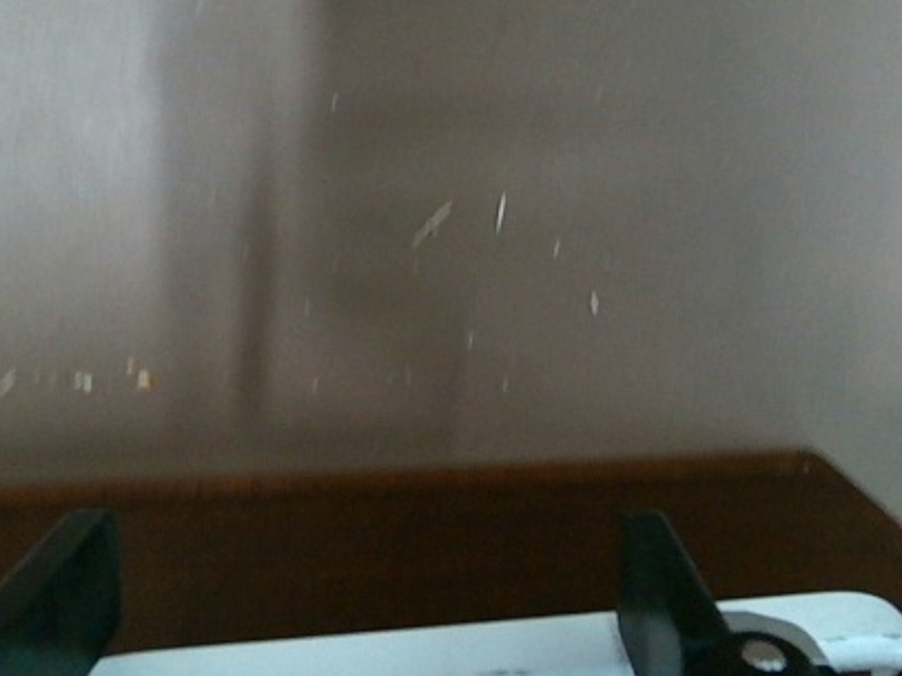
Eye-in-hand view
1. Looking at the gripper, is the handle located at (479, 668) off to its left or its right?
Right
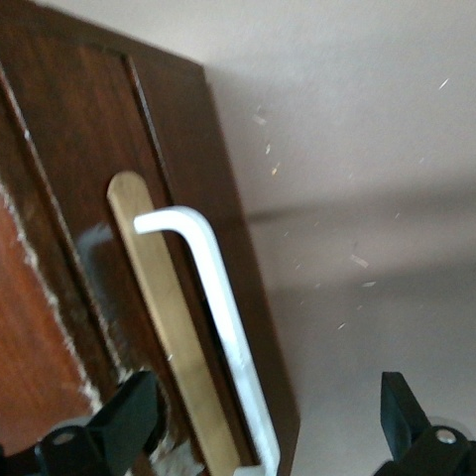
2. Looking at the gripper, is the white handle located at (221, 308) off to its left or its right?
Left
